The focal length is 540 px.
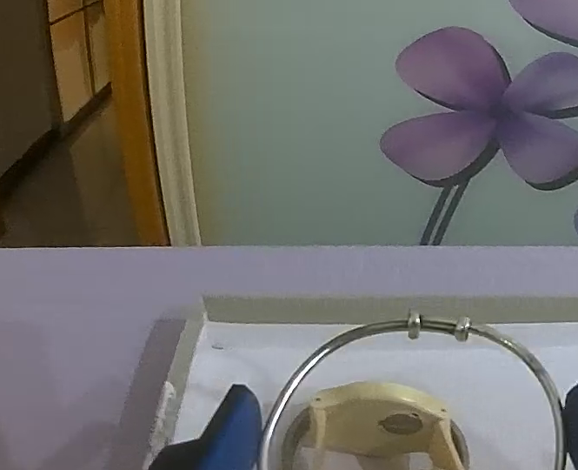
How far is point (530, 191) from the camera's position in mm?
637

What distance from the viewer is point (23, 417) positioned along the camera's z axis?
207mm

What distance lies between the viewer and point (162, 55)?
55.4cm

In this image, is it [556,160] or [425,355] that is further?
[556,160]

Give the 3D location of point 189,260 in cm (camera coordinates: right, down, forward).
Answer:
(-5.7, 1.4, 29.6)

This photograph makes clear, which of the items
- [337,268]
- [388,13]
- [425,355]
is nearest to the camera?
[425,355]

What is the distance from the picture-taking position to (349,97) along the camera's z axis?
589 mm

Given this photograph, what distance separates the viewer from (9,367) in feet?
0.76

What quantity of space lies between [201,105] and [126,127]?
91 mm

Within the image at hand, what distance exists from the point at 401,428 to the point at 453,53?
1.599ft

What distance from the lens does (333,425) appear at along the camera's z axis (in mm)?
169

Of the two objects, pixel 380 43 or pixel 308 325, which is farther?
pixel 380 43

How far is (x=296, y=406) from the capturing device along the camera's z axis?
205 millimetres

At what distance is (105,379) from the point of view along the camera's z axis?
0.23 m

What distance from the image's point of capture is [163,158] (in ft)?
2.04

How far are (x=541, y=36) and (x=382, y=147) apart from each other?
230mm

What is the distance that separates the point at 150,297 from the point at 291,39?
0.38 meters

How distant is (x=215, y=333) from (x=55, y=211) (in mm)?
1920

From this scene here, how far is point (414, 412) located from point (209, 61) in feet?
1.64

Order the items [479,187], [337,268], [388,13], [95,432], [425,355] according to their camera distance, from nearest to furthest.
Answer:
[95,432], [425,355], [337,268], [388,13], [479,187]

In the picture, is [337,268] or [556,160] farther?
[556,160]

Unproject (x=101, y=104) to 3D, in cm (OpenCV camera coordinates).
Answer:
(-110.9, -73.7, 289.3)

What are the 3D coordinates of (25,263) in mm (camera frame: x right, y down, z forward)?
(-165, 15, 301)
